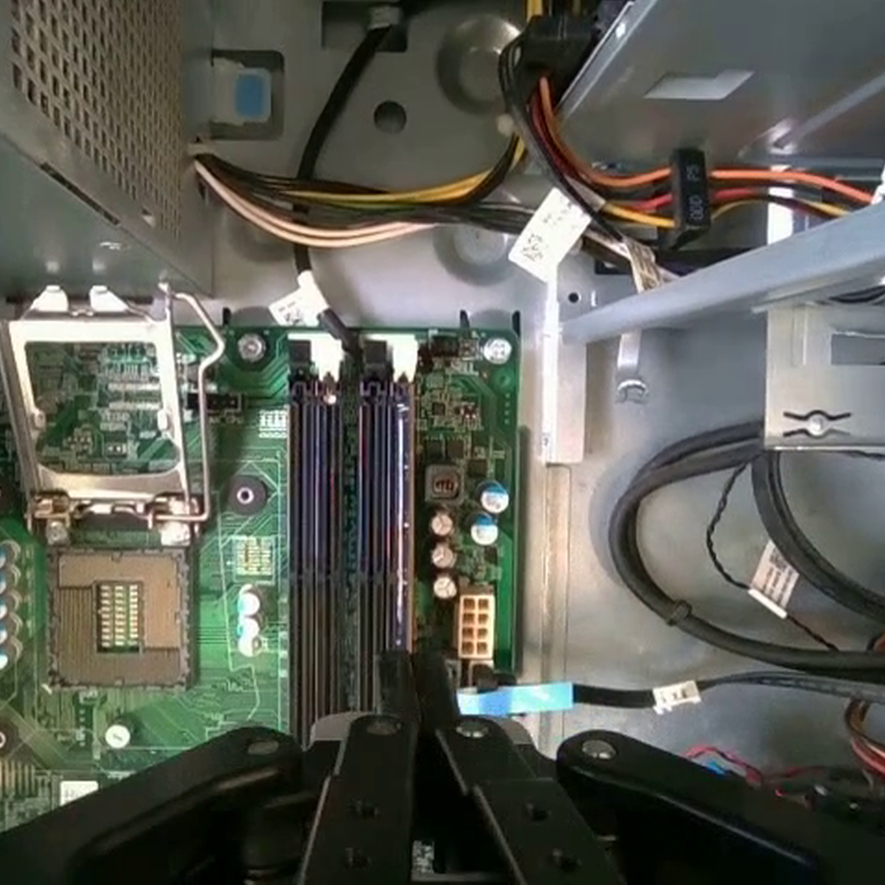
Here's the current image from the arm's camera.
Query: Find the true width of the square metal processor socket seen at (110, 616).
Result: 3.9cm
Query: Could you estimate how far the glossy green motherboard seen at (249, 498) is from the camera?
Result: 21.6cm
